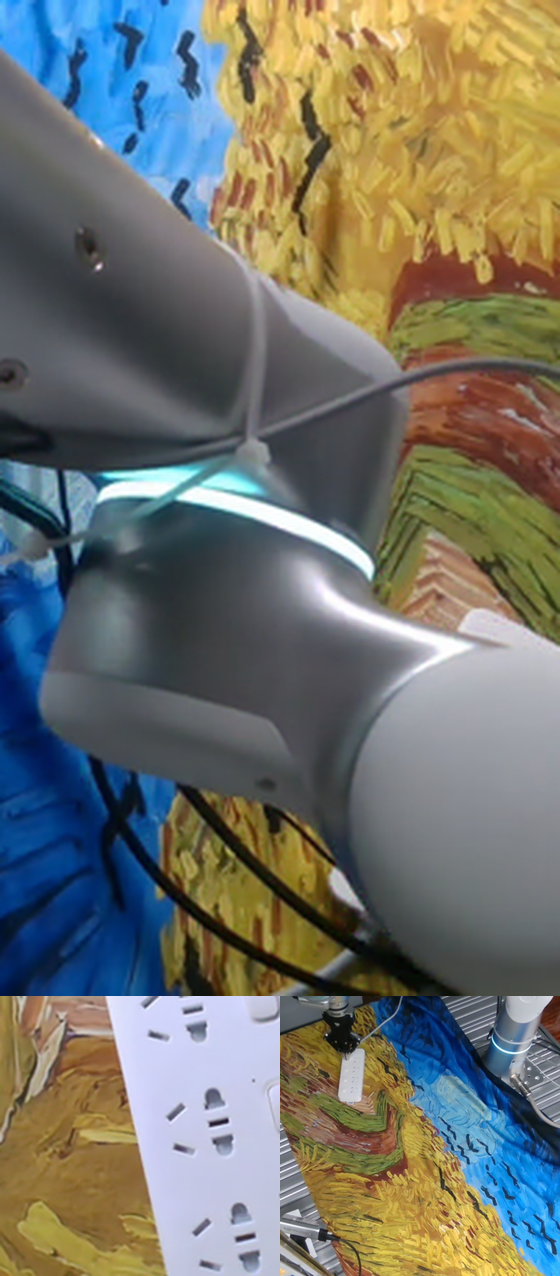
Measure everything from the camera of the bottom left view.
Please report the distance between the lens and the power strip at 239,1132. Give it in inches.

9.8 in

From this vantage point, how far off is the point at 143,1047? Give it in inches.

10.0 in

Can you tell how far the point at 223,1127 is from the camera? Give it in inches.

9.8 in

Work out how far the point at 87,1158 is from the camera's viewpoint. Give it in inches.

11.1 in

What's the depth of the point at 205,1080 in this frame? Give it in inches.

9.9 in

